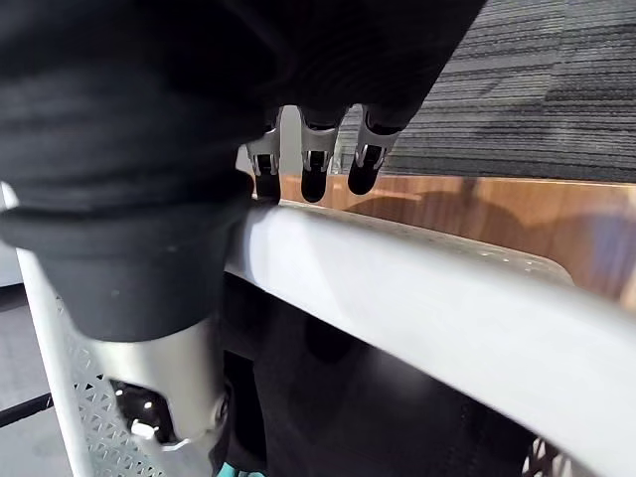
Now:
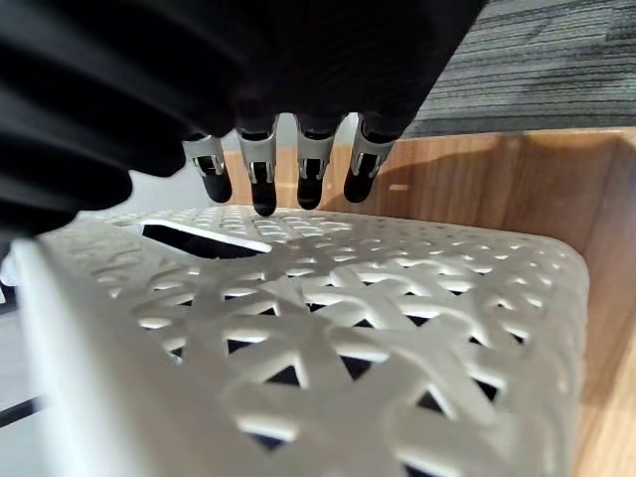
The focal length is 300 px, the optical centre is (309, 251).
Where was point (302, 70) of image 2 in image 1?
on the gripper
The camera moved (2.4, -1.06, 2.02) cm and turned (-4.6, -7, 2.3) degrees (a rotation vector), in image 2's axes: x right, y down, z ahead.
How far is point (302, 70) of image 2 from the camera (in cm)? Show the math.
In image 1: it moves with the camera, so can't triangulate
Depth ≈ 5.8 cm
